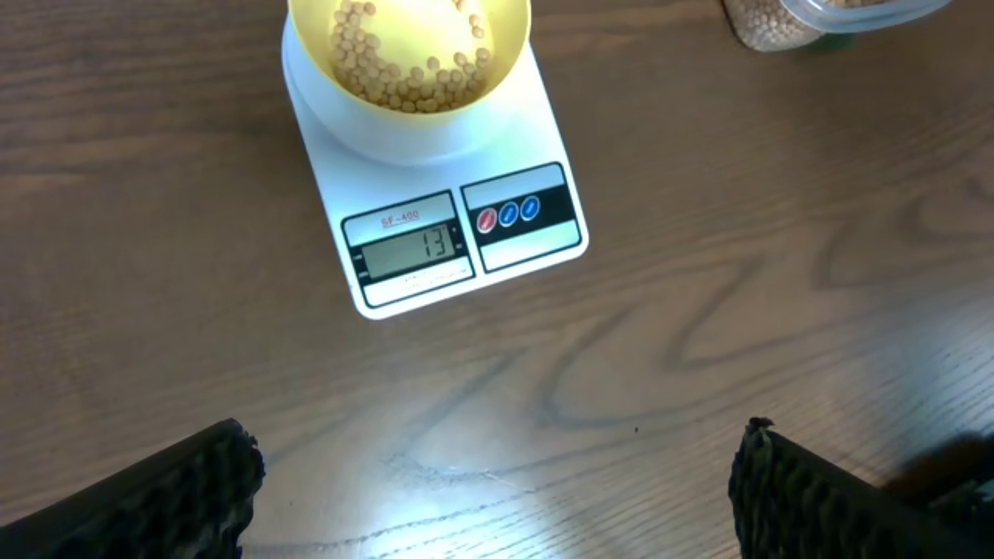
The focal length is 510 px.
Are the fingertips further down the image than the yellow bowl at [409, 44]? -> Yes.
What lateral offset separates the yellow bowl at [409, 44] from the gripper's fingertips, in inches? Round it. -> The side-to-side move that centers the gripper on the yellow bowl at [409, 44] is 2 inches left.
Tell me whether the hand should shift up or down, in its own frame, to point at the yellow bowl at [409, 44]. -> For pointing at the yellow bowl at [409, 44], the required vertical shift in the gripper's frame is up.
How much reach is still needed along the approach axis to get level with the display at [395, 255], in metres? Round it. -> Measured along the approach axis, the fingertips are short of the display at [395, 255] by 0.20 metres.
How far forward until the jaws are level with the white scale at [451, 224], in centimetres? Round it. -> The axial distance from the jaws to the white scale at [451, 224] is 22 centimetres.
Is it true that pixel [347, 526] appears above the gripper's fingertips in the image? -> No.
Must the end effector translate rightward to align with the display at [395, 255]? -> no
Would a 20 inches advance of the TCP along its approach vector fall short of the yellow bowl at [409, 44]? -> no
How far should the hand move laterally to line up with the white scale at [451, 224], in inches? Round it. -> With respect to the gripper tips, the lateral displacement of the white scale at [451, 224] is 1 inch left.
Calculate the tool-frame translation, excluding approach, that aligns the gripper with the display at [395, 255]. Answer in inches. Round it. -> The in-plane displacement from the gripper axis to the display at [395, 255] amounts to 2 inches left and 2 inches down.
